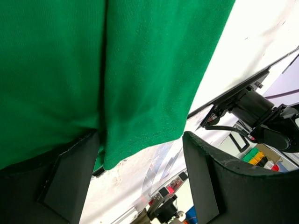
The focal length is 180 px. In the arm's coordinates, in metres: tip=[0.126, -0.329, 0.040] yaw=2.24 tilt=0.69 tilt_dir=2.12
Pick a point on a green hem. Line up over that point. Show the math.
Green hem: pixel (144, 143)
Where the gripper would land: (127, 121)
Offset right in the image ≈ 0.014 m
Offset up in the image ≈ -0.050 m
Image right, in the arm's axes = (cos(yaw), sin(yaw)) = (cos(2.24), sin(2.24)) = (-0.620, 0.784)
Image up, in the arm's axes = (-sin(yaw), cos(yaw)) = (-0.784, -0.620)
Move = offset right × image right + offset up × image up = 0.014 × (-0.620, 0.784) + (-0.050) × (-0.784, -0.620) = (0.031, 0.042) m
Target = tip + move = (0.126, -0.329) + (0.031, 0.042) = (0.157, -0.287) m
Distance to move = √(0.031² + 0.042²) = 0.052 m
Already lined up (within 0.02 m)? 0.052 ≥ 0.02, so no
